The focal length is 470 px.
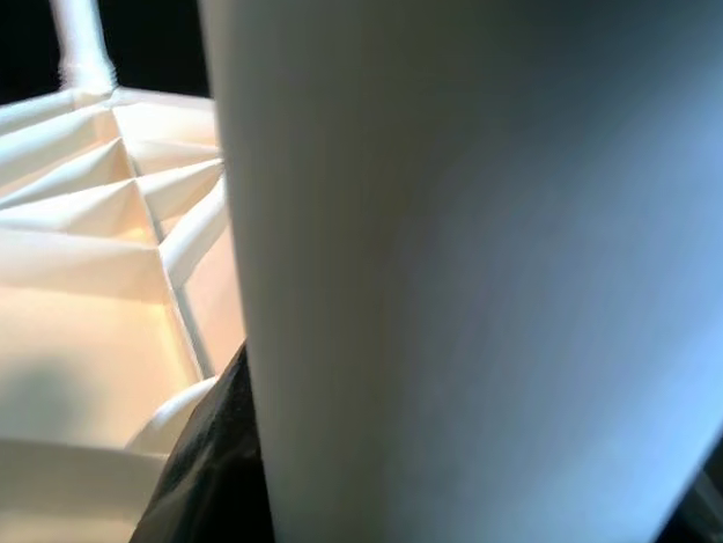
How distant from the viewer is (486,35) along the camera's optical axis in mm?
45

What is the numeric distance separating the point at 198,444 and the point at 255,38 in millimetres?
53

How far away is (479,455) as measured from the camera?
6.1cm

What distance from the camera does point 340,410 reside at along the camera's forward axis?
0.203ft

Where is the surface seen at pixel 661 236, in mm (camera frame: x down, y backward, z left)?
(-4, -51, -33)

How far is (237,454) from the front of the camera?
6.4 centimetres

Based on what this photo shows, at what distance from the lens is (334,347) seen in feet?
0.20

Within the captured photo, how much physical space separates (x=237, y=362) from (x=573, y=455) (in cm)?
5.1

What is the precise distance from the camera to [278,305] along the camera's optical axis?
0.06m

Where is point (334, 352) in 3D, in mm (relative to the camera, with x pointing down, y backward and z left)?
(10, -60, 3)

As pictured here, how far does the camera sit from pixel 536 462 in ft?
0.20

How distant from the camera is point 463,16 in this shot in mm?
45

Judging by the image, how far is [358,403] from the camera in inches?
2.40

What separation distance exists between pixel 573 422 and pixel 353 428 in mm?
28

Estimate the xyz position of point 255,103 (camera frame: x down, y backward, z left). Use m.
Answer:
(-0.020, -0.054, 0.012)

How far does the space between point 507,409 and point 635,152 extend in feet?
0.11
